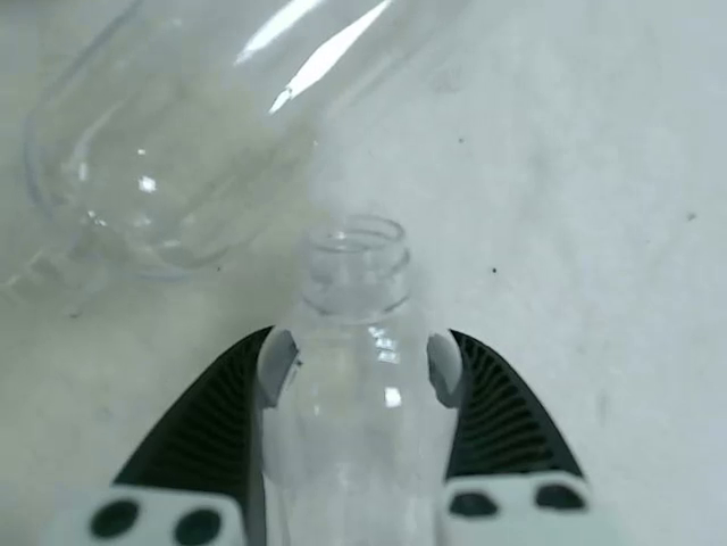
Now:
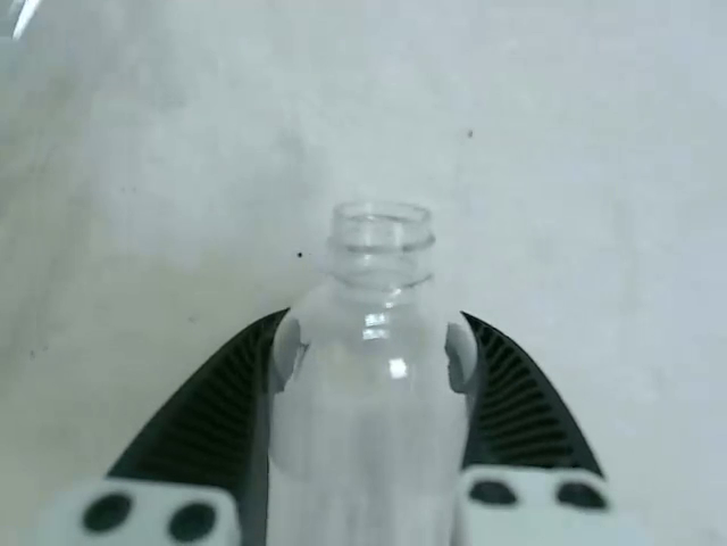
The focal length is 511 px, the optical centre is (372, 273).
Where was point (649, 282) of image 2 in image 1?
out of view
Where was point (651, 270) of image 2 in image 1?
out of view
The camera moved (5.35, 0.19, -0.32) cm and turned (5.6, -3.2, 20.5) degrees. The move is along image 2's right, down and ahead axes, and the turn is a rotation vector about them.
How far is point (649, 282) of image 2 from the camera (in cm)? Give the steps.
Match in image 1: out of view, so can't triangulate
Estimated depth ≈ 14.3 cm
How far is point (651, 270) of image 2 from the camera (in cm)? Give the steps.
Match in image 1: out of view, so can't triangulate
Estimated depth ≈ 14.3 cm
